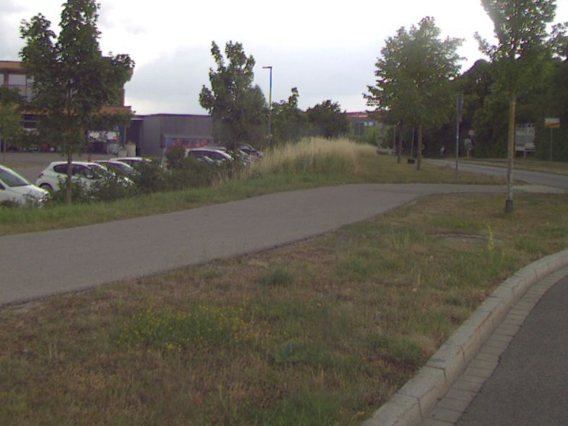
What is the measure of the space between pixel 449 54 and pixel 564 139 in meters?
33.8

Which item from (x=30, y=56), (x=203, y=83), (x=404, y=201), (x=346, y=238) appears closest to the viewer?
(x=346, y=238)

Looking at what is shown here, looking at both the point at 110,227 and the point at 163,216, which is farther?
the point at 163,216

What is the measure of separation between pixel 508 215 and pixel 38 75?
10.5 m

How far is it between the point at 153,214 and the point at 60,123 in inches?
263

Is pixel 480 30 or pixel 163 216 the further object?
pixel 480 30

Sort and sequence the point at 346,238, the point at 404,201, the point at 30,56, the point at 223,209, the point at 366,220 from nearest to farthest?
1. the point at 346,238
2. the point at 366,220
3. the point at 223,209
4. the point at 404,201
5. the point at 30,56

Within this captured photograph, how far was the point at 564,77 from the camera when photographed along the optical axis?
5840cm

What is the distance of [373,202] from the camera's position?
47.3ft

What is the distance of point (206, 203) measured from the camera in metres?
13.4

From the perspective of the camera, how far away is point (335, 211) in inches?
492

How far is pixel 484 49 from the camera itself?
1300 cm

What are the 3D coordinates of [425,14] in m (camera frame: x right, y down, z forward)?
(5.75, -7.79, 29.62)

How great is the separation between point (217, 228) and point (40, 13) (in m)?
8.85

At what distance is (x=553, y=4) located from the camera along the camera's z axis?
1332 cm

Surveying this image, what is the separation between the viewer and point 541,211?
13.7m

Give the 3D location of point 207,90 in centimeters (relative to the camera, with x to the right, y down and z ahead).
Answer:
(-355, -543, 3297)

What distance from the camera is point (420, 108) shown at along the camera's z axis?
2890 centimetres

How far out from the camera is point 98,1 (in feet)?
53.0

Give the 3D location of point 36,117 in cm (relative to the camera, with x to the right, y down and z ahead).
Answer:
(-602, -220, 1692)

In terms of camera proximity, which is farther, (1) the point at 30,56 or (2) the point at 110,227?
(1) the point at 30,56

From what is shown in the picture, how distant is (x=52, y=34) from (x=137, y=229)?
332 inches

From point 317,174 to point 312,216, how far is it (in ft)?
32.0
